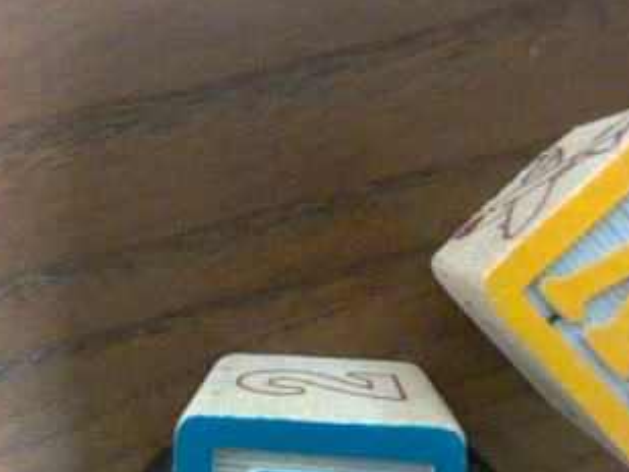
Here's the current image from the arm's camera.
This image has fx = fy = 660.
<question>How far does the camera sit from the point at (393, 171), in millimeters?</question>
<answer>98 mm.</answer>
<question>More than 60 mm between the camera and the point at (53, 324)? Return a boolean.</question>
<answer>True</answer>
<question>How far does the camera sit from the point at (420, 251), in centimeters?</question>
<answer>9.8 cm.</answer>
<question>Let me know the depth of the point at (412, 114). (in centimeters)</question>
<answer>9.8 cm.</answer>
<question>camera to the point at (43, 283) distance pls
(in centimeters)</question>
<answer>9.9 cm.</answer>
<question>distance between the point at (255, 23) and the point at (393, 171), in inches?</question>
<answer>1.2 in.</answer>
